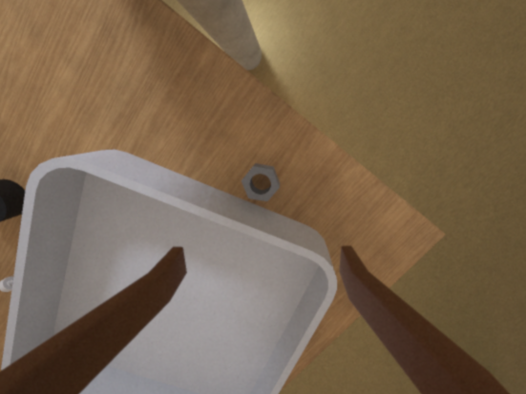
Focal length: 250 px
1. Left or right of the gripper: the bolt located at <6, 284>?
Confirmed: left.
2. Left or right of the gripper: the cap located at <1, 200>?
Confirmed: left.
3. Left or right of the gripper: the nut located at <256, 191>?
Confirmed: left.
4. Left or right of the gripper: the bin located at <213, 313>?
Confirmed: left.
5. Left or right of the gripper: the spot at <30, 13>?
Confirmed: left.
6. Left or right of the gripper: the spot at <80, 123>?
Confirmed: left.
